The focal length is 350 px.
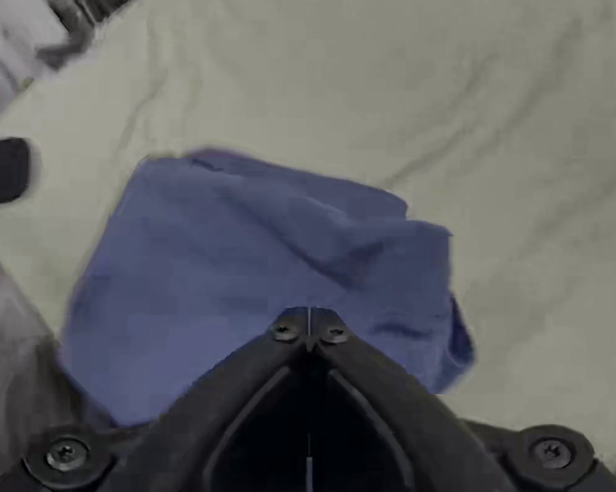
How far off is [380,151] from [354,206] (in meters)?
0.06

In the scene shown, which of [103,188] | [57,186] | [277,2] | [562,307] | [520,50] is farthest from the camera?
[277,2]

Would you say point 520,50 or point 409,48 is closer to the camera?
point 520,50

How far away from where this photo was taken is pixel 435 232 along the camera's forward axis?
0.473 feet

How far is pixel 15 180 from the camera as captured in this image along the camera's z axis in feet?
0.40

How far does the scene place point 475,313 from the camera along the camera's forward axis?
150 millimetres

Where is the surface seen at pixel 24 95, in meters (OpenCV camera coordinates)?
(-0.793, -0.358, 0.694)

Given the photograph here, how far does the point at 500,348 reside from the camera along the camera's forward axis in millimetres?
139

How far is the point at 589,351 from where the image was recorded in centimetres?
12.0

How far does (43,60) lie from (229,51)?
67.5cm

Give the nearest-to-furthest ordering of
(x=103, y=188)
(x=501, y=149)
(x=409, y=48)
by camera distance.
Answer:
(x=501, y=149) → (x=409, y=48) → (x=103, y=188)

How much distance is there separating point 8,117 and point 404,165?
38.69 inches

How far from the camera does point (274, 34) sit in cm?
35.6

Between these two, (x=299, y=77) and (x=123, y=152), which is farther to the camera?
(x=123, y=152)

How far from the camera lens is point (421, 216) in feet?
0.60

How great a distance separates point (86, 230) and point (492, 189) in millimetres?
324

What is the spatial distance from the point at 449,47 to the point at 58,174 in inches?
17.93

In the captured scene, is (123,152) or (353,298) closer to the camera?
(353,298)

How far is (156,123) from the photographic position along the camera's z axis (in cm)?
33.5

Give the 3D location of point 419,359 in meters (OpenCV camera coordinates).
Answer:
(0.041, 0.044, 0.126)

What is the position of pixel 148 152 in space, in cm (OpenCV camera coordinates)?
(-15.6, -8.5, 31.1)

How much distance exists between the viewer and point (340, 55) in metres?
0.29

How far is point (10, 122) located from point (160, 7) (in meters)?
0.48
